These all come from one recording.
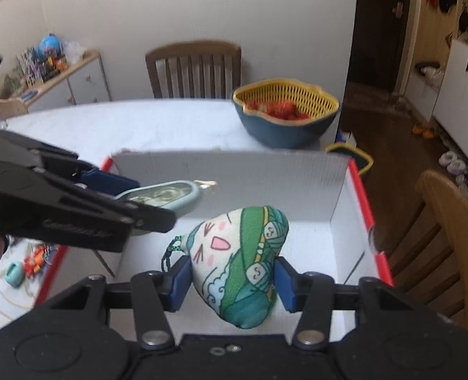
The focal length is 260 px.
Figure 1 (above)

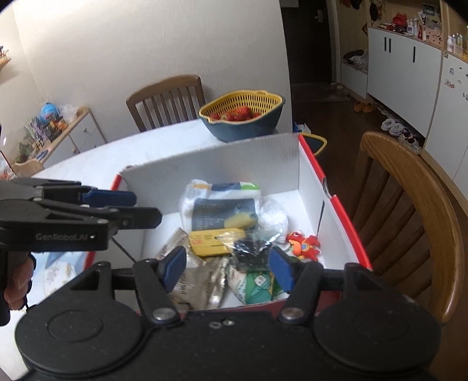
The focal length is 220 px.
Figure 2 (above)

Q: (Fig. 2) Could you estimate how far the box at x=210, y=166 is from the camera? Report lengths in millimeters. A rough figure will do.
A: Roughly 316mm from the viewpoint.
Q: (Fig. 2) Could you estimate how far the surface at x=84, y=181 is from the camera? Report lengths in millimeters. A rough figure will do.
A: Approximately 540mm.
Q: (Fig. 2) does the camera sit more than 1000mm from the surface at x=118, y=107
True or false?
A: true
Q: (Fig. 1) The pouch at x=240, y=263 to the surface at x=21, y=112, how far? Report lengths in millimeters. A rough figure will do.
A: Roughly 1091mm.
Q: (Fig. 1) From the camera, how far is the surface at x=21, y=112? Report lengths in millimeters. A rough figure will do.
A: About 745mm.
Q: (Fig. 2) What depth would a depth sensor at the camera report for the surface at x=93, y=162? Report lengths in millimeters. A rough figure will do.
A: Looks like 609mm.
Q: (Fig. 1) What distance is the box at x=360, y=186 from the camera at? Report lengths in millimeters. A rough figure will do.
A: The box at x=360, y=186 sits about 241mm away.
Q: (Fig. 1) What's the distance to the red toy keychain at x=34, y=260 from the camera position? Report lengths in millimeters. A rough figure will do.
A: It's about 288mm away.
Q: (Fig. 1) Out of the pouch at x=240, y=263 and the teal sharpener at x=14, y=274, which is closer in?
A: Pretty sure it's the pouch.
